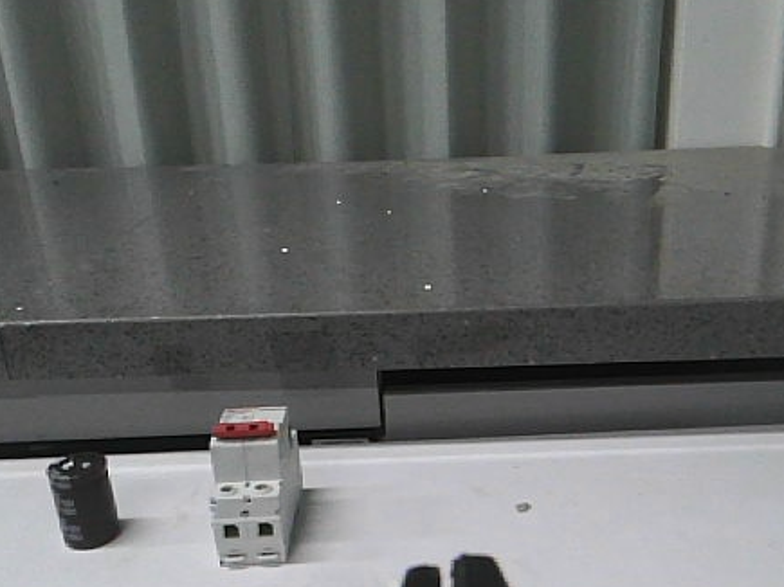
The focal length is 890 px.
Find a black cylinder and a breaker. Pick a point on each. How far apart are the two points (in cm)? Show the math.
Black cylinder: at (80, 481), depth ≈ 46.9 cm
Breaker: at (256, 463), depth ≈ 46.0 cm
Offset across the image ≈ 9.4 cm
Depth offset = 46.9 - 46.0 = 0.9 cm
Distance = √(offset across the image² + depth offset²) = √(9.4² + 0.9²) = 9.4 cm
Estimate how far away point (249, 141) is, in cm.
111.4
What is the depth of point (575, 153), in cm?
108.6
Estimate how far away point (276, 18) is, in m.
1.08
